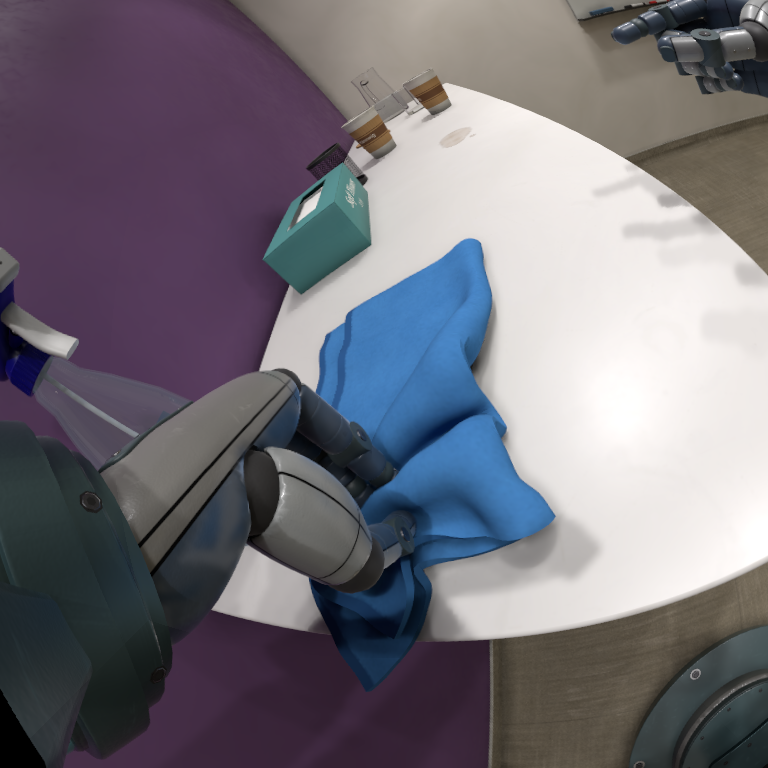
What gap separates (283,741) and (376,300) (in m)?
0.46

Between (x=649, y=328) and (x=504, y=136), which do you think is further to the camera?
(x=504, y=136)

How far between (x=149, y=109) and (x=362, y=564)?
2.149 feet

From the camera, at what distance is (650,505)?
0.11 meters

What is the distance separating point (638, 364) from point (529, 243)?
0.444 ft

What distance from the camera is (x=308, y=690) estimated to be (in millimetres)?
273

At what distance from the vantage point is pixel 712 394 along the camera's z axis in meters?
0.11

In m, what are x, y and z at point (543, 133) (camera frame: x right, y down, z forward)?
(0.197, -0.309, 0.322)

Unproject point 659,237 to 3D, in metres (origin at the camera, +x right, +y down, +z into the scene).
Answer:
(0.177, -0.094, 0.162)

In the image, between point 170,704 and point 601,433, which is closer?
point 601,433

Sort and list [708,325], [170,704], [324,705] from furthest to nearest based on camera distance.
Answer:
[324,705] → [170,704] → [708,325]

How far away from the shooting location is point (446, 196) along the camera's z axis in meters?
0.36

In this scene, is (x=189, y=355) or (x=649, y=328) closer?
(x=649, y=328)

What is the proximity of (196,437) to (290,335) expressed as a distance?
0.34 metres

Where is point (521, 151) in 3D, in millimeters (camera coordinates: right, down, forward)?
(161, -272, 324)

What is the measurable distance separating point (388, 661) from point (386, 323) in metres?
0.23

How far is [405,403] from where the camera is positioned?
0.553 feet

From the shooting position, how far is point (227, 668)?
222mm

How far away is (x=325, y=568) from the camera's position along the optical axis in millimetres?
86

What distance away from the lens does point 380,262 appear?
357mm

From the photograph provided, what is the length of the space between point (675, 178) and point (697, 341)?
6.002 ft

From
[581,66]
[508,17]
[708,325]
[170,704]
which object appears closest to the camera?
[708,325]

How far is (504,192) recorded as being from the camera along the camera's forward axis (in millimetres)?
294
